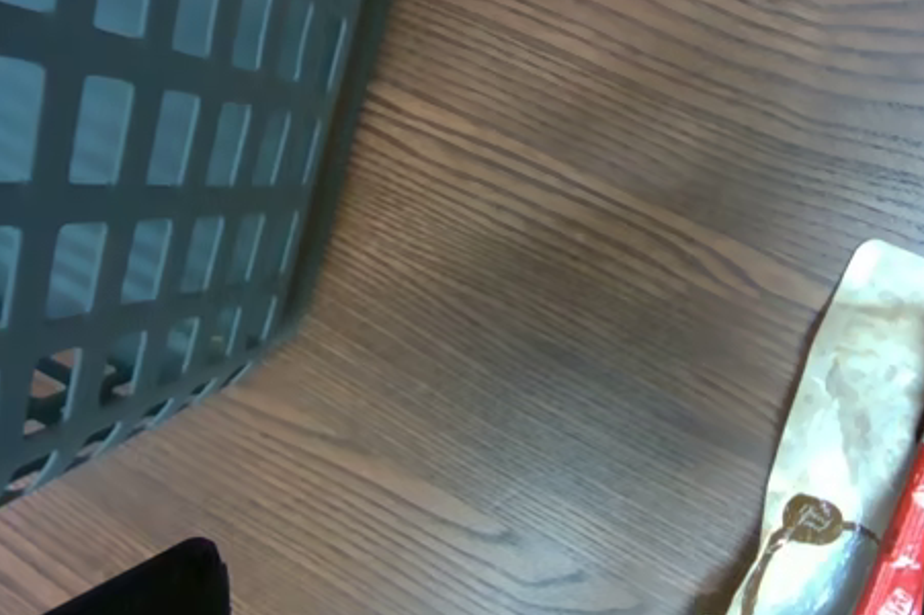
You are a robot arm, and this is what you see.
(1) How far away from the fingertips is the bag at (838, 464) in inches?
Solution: 7.7 inches
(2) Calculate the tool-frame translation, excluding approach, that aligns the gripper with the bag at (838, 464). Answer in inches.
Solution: right by 4.2 inches; down by 3.3 inches
